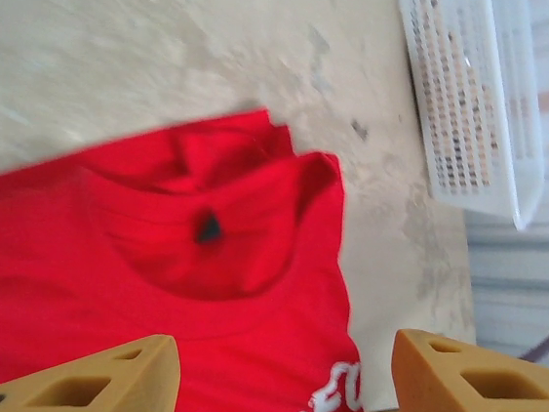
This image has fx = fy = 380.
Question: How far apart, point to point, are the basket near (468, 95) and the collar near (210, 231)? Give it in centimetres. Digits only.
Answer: 36

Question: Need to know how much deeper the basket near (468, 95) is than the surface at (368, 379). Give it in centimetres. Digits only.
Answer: 6

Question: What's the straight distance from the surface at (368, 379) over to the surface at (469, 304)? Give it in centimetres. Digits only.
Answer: 34

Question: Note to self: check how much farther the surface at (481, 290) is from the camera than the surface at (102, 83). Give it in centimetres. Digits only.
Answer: 49

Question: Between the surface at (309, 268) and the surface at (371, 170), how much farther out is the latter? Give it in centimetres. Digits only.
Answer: 13

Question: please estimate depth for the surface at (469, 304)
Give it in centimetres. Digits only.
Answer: 61

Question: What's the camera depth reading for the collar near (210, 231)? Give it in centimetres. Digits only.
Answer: 21

